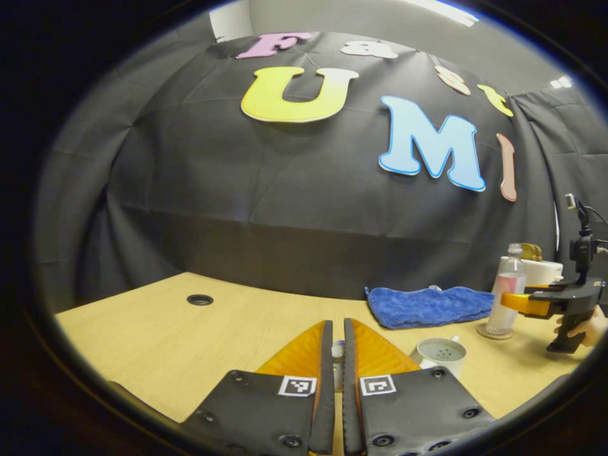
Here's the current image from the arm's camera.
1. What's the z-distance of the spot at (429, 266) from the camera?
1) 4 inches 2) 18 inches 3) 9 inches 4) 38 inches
2
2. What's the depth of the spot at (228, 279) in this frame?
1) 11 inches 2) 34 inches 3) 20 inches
3
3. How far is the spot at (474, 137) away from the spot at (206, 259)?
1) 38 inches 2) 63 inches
1
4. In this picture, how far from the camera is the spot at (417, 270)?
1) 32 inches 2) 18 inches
2
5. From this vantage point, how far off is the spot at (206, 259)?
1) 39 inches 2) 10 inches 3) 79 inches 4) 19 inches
4
